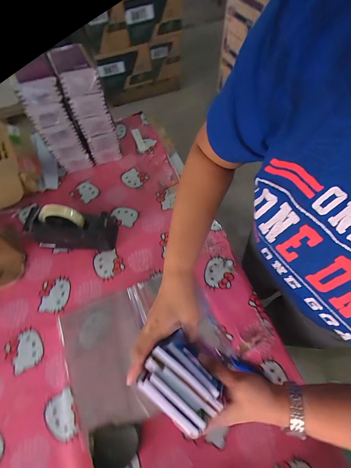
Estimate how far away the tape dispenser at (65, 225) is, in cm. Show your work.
Endpoints: (24, 222), (117, 237)
Physical size ≈ 23.5 cm
Apparent size = √((117 − 24)² + (237 − 222)²) = 94 px
Focal length ≈ 240 px
Depth = focal length × physical size ÷ apparent size = 240 × 23.5 ÷ 94 = 60.0 cm
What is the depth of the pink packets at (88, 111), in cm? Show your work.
Endpoints: (65, 45), (109, 161)
Physical size ≈ 35.4 cm
Apparent size = √((109 − 65)² + (161 − 45)²) = 124 px
Depth = focal length × physical size ÷ apparent size = 240 × 35.4 ÷ 124 = 68.5 cm
